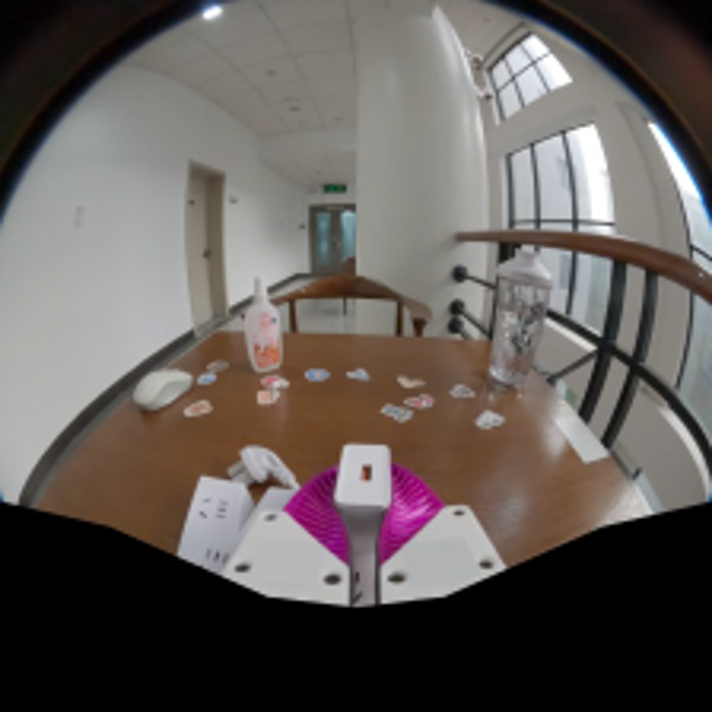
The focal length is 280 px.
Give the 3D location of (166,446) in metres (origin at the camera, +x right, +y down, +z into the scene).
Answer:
(-0.215, 0.104, 0.248)

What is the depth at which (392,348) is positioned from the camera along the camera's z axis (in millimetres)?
537

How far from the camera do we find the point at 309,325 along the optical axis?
3634mm

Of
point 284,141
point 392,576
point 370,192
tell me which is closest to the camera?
point 392,576

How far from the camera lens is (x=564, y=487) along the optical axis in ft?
0.629

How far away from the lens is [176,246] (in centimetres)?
228.8

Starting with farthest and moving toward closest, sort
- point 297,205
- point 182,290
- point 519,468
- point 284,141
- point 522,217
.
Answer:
point 297,205 → point 522,217 → point 284,141 → point 182,290 → point 519,468

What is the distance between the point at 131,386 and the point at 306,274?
6.297 m

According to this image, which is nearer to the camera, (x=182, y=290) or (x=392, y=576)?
(x=392, y=576)

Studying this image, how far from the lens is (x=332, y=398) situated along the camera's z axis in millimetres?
362

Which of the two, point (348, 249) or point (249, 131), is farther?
point (348, 249)

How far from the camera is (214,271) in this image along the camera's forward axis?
11.236 ft

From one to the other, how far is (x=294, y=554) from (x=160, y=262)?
2909mm

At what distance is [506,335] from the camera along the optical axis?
0.354 meters

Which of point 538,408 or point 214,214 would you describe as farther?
point 214,214

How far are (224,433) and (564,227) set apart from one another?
210.25 inches

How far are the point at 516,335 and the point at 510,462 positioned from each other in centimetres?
18.3

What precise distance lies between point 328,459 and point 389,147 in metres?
1.536

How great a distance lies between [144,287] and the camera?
6.204 ft

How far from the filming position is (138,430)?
262 mm

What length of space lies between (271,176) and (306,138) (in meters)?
1.304

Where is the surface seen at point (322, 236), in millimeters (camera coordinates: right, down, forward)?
(-944, -3291, 7229)

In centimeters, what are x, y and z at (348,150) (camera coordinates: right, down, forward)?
(-15.5, -371.1, 405.0)
